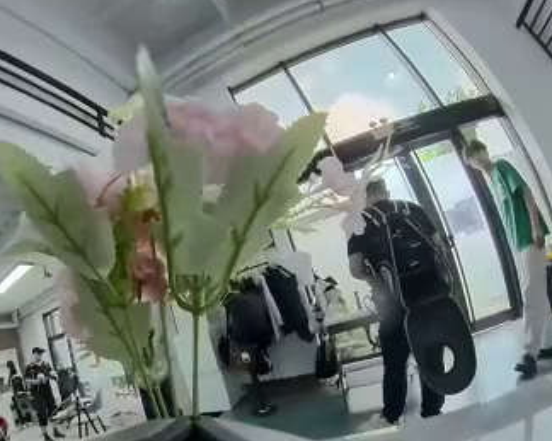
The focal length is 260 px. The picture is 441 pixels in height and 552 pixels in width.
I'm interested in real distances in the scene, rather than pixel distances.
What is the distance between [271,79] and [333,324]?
12.672 feet

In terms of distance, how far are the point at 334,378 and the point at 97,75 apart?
5.12 meters

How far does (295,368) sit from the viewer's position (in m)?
2.61

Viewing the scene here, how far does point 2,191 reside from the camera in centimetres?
154.1

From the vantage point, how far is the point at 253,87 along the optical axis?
4.32 meters

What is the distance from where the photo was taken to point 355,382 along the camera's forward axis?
86.48 inches

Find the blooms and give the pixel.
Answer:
(189, 145)

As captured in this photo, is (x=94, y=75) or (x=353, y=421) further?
(x=94, y=75)

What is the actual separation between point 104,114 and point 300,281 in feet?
9.83

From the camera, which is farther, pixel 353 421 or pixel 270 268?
pixel 270 268

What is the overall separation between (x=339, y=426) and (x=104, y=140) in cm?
331.9

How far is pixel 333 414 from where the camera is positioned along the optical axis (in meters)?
1.92

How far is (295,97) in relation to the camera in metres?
4.07

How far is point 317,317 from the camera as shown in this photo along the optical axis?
263.1cm

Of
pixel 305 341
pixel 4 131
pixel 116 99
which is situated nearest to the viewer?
pixel 4 131

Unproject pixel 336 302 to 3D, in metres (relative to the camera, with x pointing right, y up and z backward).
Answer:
(0.637, -0.795, -2.597)

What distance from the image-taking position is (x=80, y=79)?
273.0 cm

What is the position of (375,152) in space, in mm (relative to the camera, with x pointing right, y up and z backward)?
(1307, 905, -3559)
